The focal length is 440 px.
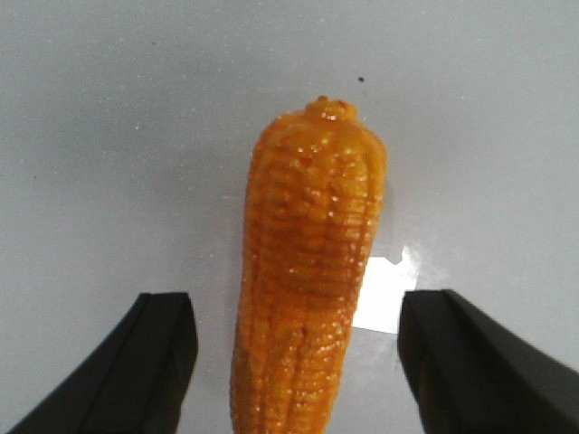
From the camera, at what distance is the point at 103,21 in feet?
0.52

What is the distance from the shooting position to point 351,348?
0.18m

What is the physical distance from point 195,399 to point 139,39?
0.466 feet

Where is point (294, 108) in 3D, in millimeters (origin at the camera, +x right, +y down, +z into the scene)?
(3, -35, 160)

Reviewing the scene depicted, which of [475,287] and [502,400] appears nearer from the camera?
[502,400]

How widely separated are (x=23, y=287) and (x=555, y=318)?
0.681ft

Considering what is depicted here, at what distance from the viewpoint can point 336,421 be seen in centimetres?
18.5

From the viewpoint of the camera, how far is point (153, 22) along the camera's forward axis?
0.16 metres

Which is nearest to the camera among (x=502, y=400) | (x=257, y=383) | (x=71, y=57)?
(x=502, y=400)

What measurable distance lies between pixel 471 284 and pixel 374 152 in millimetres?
80

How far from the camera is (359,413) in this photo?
18.4 centimetres

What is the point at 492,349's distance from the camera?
8.4 centimetres

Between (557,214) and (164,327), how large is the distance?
5.66 inches

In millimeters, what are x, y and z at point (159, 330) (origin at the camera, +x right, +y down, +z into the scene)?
(-27, 27, 96)

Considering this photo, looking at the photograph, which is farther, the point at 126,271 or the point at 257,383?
the point at 126,271

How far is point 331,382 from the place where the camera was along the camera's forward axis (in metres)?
0.14

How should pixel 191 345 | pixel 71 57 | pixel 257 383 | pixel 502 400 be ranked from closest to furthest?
pixel 502 400, pixel 191 345, pixel 257 383, pixel 71 57

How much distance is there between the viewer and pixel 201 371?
0.18 metres

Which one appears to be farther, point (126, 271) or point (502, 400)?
point (126, 271)

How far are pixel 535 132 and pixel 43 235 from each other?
18.6 cm

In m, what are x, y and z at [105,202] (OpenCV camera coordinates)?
(-0.069, -0.002, 0.171)

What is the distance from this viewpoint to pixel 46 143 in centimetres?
16.7

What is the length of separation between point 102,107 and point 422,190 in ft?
0.40
